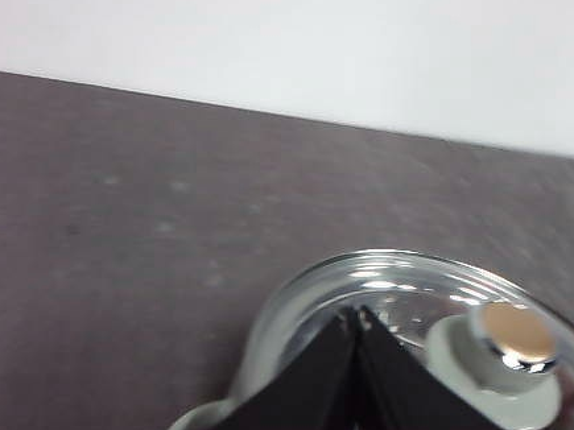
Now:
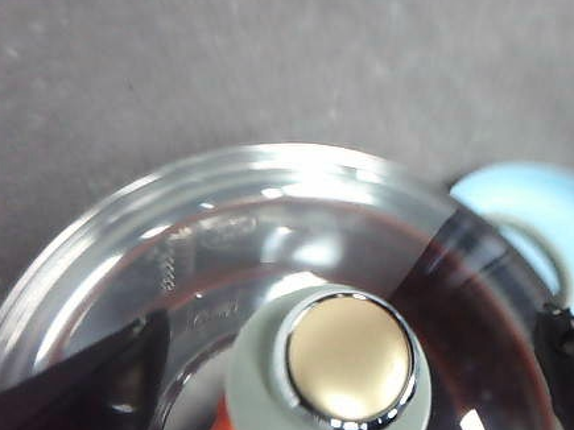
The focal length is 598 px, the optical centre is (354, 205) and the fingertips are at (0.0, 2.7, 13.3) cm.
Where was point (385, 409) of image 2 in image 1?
[539, 362]
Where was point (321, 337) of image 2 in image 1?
[500, 320]
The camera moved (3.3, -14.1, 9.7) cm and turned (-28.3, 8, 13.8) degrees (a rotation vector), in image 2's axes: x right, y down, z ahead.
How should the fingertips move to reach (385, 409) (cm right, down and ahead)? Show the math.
Same point in image 1: (539, 362)
Lens distortion: small
With the camera's turn undone = (539, 362) rotated by (28.3, -8, -13.8) degrees = (447, 24)
Parallax in y = 24 - 409 = -385 px
Pixels from centre = 24 - 205 = -181 px
Depth = (focal length * move down - pixels from centre * move ahead) / parallax = (598 * (-14.1) - (-181) * 9.7) / (-385) = (-8431.8 - (-1755.7)) / (-385) = -6676.1 / (-385) = 17.3 cm
Right of the camera = (x - centre x) * depth / focal length = (385 - 354) * 17.3 / 598 = 0.9 cm
Down from the camera = (y - centre y) * depth / focal length = (409 - 205) * 17.3 / 598 = 5.9 cm
Offset = (right, down, depth) - fingertips = (0.9, 5.9, 17.3) - (0.0, 2.7, 13.3) = (0.9, 3.2, 4.0) cm
Would the fingertips close on that exact spot? no
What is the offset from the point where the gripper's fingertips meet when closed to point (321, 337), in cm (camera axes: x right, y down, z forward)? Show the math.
Same point in image 1: (500, 320)
Lens distortion: small
With the camera's turn undone = (500, 320) rotated by (28.3, -8, -13.8) degrees = (404, -9)
Parallax in y = -9 - 337 = -346 px
Pixels from centre = -9 - 205 = -214 px
Depth = (focal length * move down - pixels from centre * move ahead) / parallax = (598 * (-14.1) - (-214) * 9.7) / (-346) = (-8431.8 - (-2075.8)) / (-346) = -6356 / (-346) = 18.4 cm
Right of the camera = (x - centre x) * depth / focal length = (321 - 354) * 18.4 / 598 = -1.0 cm
Down from the camera = (y - centre y) * depth / focal length = (337 - 205) * 18.4 / 598 = 4.1 cm
Offset = (right, down, depth) - fingertips = (-1.0, 4.1, 18.4) - (0.0, 2.7, 13.3) = (-1.0, 1.4, 5.1) cm
Would the fingertips close on that exact spot? no
